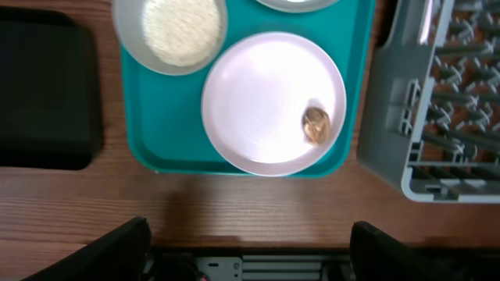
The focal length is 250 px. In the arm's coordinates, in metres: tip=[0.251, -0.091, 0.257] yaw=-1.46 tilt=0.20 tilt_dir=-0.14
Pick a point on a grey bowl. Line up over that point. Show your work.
Grey bowl: at (130, 35)
Spot straight below the gripper: (241, 116)
Error right in the picture ≈ -0.126 m
Error up in the picture ≈ 0.099 m
Picture right, in the arm's axes = (cos(yaw), sin(yaw)) = (cos(-1.46), sin(-1.46)) = (0.111, -0.994)
Picture up, in the arm's axes = (-sin(yaw), cos(yaw)) = (0.994, 0.111)
Move = error right × picture right + error up × picture up = -0.126 × (0.111, -0.994) + 0.099 × (0.994, 0.111) = (0.084, 0.136) m
New position = tip + move = (0.251, -0.091) + (0.084, 0.136) = (0.335, 0.045) m
Length of the move = √(0.084² + 0.136²) = 0.160 m
Already lined up (within 0.02 m)? 0.160 ≥ 0.02, so no
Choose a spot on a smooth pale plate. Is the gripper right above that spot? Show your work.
Smooth pale plate: at (275, 77)
Spot straight below the gripper: (241, 116)
Error right in the picture ≈ 0.045 m
Error up in the picture ≈ 0.051 m
Picture right, in the arm's axes = (cos(yaw), sin(yaw)) = (cos(-1.46), sin(-1.46)) = (0.111, -0.994)
Picture up, in the arm's axes = (-sin(yaw), cos(yaw)) = (0.994, 0.111)
Move = error right × picture right + error up × picture up = 0.045 × (0.111, -0.994) + 0.051 × (0.994, 0.111) = (0.056, -0.039) m
New position = tip + move = (0.251, -0.091) + (0.056, -0.039) = (0.307, -0.130) m
Length of the move = √(0.056² + (-0.039)²) = 0.068 m
Lined up (within 0.02 m)? 0.068 ≥ 0.02, so no
